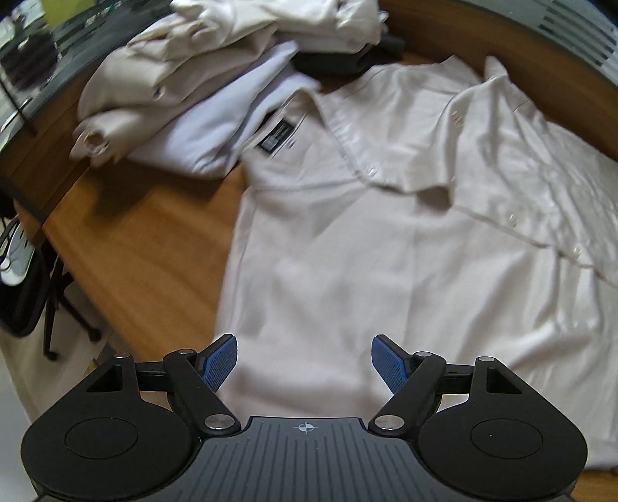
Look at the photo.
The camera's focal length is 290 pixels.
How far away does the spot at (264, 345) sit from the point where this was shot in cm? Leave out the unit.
18.0
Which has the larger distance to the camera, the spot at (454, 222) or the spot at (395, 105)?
spot at (395, 105)
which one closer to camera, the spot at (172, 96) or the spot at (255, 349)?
spot at (255, 349)
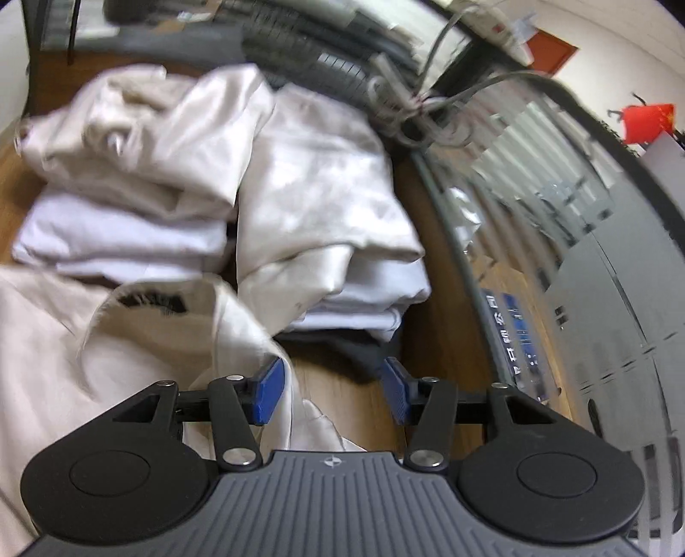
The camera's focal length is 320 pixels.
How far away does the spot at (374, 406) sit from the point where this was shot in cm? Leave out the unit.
30.5
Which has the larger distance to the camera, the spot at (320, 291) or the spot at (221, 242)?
spot at (221, 242)
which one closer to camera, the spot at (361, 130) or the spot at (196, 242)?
spot at (196, 242)
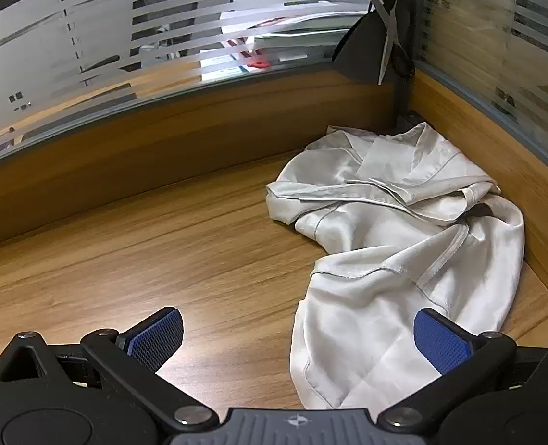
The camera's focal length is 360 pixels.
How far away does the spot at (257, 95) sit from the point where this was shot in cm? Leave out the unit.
42.4
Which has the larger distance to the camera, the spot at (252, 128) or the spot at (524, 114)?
spot at (252, 128)
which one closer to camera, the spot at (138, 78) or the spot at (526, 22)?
spot at (526, 22)
